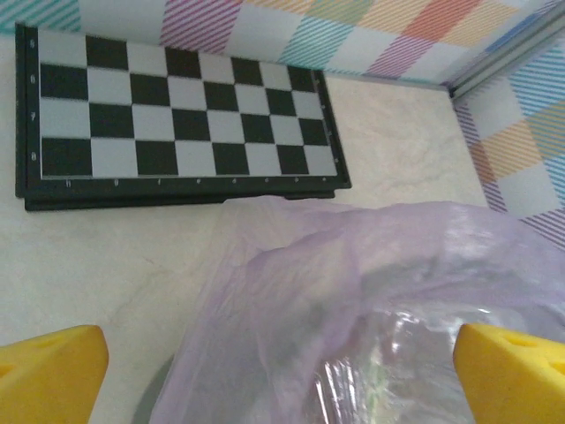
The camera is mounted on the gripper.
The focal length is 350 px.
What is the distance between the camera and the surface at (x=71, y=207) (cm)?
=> 33.7
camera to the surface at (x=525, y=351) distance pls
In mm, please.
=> 73
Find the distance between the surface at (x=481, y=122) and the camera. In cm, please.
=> 70.8
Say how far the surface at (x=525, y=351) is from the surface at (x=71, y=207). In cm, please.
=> 36.8
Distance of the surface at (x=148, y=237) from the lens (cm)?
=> 36.4
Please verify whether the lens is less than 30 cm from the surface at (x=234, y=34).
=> no
